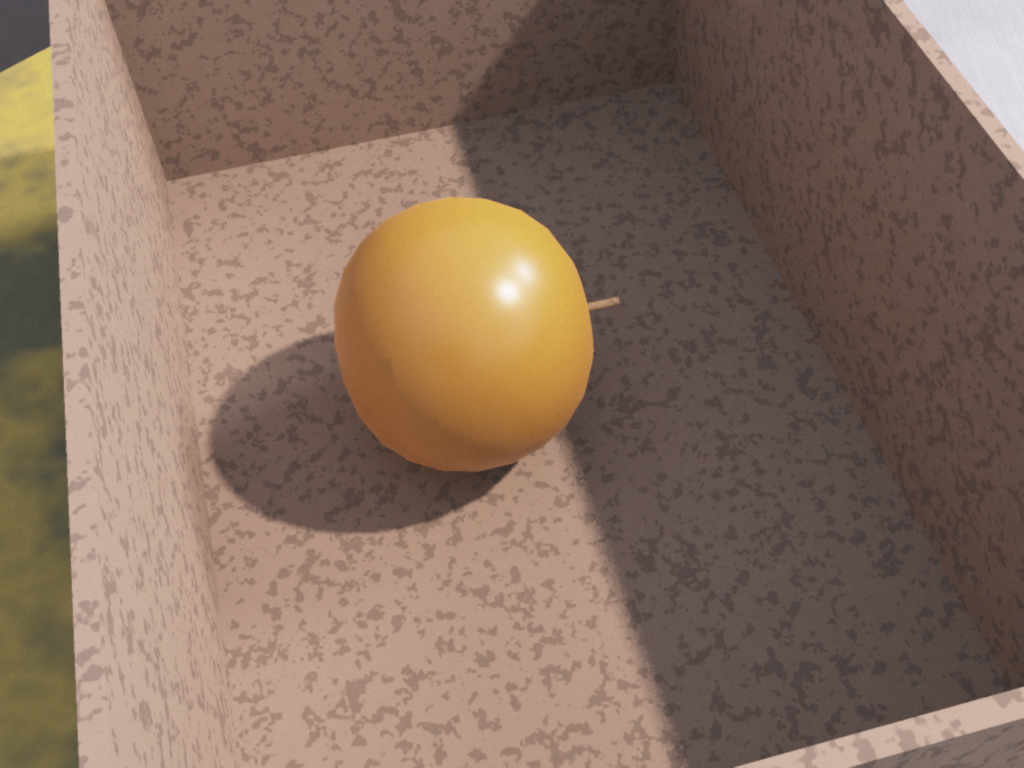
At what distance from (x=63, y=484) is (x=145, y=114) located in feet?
0.434

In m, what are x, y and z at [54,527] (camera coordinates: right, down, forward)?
(-0.132, 0.041, 0.345)

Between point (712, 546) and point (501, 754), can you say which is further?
point (712, 546)

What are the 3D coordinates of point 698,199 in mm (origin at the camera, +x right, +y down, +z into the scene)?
(65, -64, 416)

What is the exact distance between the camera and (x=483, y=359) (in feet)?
0.970

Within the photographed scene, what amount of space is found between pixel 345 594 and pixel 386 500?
0.031 meters

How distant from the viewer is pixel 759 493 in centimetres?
34.1

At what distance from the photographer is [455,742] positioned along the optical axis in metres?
0.299

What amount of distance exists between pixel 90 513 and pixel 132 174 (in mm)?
168

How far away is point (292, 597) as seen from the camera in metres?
0.325

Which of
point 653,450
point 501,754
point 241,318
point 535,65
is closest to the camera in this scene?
point 501,754

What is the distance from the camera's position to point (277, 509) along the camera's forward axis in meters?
0.343

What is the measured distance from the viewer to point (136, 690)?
0.206 meters

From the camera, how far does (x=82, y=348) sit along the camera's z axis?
228mm

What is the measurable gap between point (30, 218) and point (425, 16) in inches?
6.18

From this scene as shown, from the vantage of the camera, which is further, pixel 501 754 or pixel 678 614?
pixel 678 614

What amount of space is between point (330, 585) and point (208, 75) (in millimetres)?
182

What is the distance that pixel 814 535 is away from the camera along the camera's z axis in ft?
1.090

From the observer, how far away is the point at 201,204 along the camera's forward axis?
422 mm

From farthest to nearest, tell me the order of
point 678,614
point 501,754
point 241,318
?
point 241,318
point 678,614
point 501,754

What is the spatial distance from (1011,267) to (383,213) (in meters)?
0.221

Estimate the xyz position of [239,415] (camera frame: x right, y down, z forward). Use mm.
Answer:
(-83, 10, 364)
